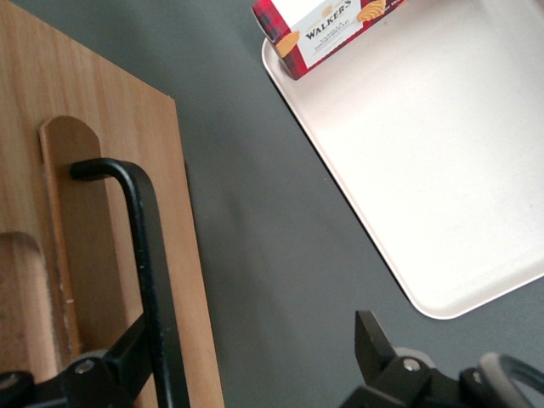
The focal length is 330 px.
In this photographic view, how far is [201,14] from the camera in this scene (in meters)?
0.413

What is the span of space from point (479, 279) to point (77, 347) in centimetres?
36.9

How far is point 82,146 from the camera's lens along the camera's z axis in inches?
6.01

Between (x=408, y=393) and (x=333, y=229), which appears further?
(x=333, y=229)

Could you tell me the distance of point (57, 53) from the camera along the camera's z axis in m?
0.159

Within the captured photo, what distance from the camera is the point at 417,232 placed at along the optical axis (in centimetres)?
36.0

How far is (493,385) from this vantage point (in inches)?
3.33

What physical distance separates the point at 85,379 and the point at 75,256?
2.38 inches

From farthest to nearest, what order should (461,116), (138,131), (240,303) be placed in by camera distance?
1. (240,303)
2. (461,116)
3. (138,131)

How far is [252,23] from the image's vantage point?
1.306 feet

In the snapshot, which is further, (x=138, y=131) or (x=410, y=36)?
(x=410, y=36)

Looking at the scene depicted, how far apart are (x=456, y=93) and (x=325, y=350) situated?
326 millimetres

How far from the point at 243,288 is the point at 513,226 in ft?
1.015

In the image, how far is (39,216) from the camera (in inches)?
5.11

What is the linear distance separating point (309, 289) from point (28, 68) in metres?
0.333

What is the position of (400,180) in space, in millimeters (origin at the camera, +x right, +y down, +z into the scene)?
(138, -26, 363)

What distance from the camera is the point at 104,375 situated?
9.3 cm

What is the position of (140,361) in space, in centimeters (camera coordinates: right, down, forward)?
(-4.9, 5.8, 11.9)

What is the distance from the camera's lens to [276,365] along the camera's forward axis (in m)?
0.405

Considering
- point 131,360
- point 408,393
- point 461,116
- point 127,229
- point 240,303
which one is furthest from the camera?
point 240,303

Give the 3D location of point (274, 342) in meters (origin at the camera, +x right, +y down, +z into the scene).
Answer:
(-0.002, 0.172, 0.405)

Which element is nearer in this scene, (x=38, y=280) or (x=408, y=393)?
(x=408, y=393)

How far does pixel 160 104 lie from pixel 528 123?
356mm
